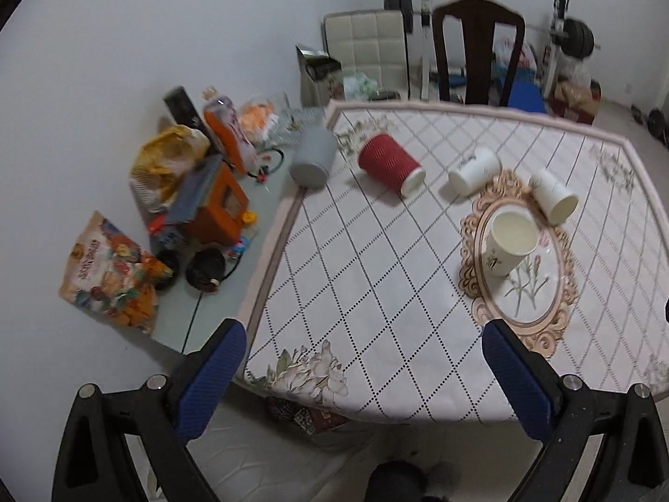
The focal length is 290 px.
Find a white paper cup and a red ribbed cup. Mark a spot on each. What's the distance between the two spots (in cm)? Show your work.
White paper cup: at (471, 175), depth ≈ 46.7 cm
Red ribbed cup: at (382, 158), depth ≈ 49.1 cm
Offset in the image plane ≈ 15.6 cm
Depth offset = 49.1 − 46.7 = 2.4 cm
Distance = √(offset in the image plane² + depth offset²) = √(15.6² + 2.4²) = 15.8 cm
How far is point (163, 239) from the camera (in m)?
0.49
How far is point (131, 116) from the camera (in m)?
0.39
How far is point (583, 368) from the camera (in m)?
0.30
